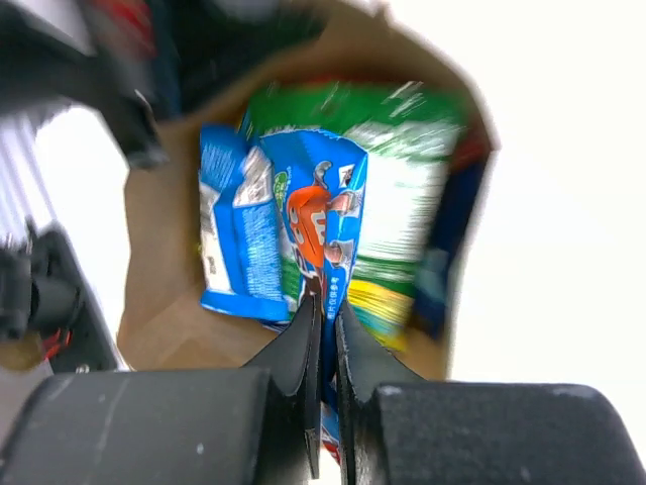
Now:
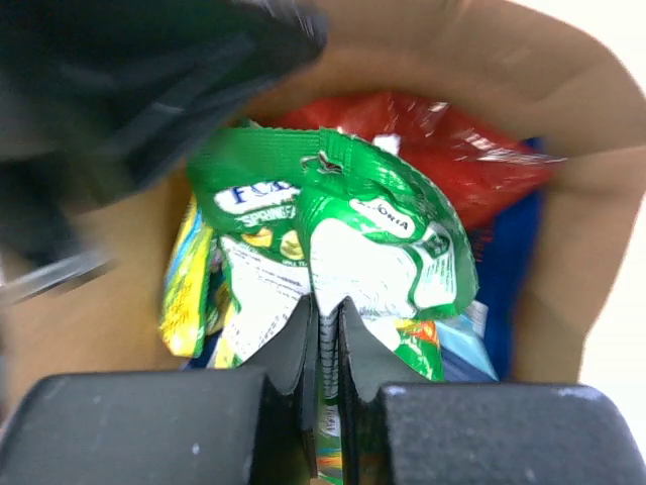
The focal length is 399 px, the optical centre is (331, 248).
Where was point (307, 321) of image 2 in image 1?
on the gripper
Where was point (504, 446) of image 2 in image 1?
on the gripper
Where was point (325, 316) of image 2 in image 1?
moved
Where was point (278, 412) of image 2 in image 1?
on the gripper
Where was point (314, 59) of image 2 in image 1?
[307, 47]
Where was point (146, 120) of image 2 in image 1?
[199, 80]
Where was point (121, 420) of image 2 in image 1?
on the gripper
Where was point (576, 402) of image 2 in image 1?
on the gripper
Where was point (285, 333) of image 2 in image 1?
on the gripper
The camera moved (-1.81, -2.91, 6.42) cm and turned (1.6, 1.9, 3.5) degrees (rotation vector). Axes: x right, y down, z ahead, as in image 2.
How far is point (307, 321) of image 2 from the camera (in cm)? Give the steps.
Same point in image 1: it moves with the camera, so can't triangulate
Depth ~ 11.3 cm
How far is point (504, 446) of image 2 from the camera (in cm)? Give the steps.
Same point in image 1: it moves with the camera, so can't triangulate
Depth ~ 3.0 cm
